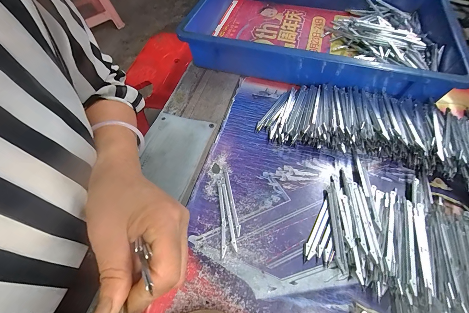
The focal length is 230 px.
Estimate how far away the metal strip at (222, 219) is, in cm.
28.5
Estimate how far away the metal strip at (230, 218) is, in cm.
28.8
